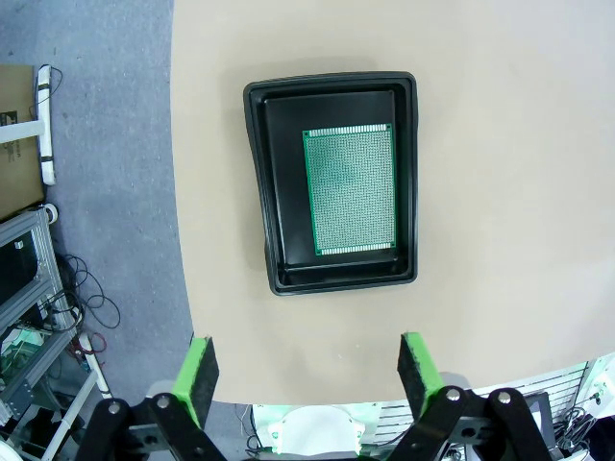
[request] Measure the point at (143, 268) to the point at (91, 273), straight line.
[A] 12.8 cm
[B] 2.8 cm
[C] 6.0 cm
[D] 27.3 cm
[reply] D
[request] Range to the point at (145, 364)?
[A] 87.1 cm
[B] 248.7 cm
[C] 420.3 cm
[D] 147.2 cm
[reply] D
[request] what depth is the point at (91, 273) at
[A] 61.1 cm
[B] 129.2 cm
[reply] B
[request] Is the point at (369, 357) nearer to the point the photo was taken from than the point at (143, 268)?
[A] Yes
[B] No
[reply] A
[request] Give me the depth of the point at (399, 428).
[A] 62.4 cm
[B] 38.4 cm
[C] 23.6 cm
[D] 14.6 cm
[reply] A
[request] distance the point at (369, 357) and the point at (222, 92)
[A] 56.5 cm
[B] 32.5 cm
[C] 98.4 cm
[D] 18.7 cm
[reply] B
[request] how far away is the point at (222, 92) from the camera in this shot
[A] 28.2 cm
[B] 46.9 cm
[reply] A
